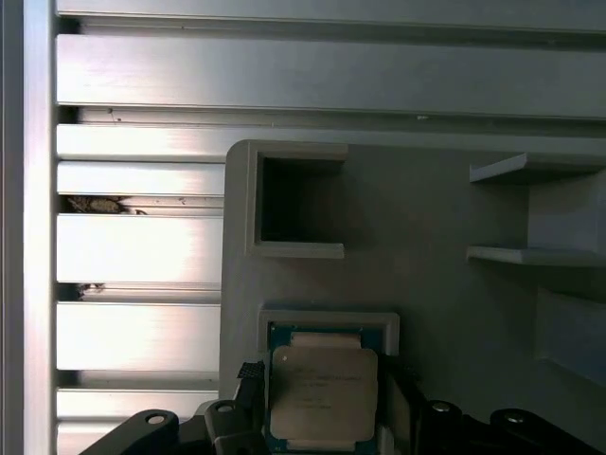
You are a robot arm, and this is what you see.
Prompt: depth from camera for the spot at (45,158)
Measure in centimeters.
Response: About 16.5 cm

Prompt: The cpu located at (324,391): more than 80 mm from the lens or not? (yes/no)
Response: Yes

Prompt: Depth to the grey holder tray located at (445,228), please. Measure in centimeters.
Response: About 16.4 cm

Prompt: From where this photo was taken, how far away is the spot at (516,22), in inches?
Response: About 6.7 in

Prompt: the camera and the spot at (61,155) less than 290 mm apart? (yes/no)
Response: Yes

